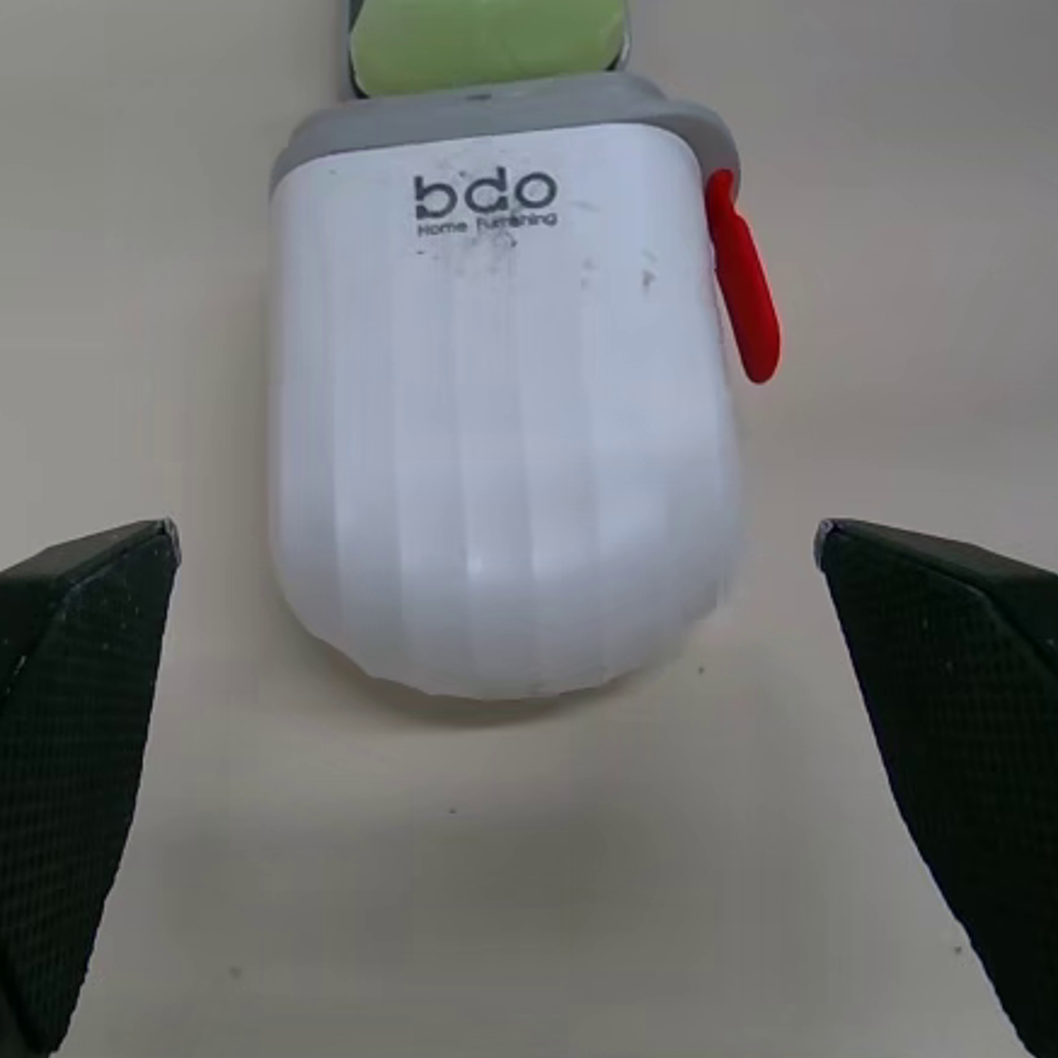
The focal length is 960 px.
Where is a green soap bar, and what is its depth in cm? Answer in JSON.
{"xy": [475, 3], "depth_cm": 16.0}
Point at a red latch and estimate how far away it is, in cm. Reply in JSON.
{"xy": [739, 269], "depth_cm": 14.0}
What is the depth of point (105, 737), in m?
0.081
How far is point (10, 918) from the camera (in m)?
0.063
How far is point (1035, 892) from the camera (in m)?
0.068
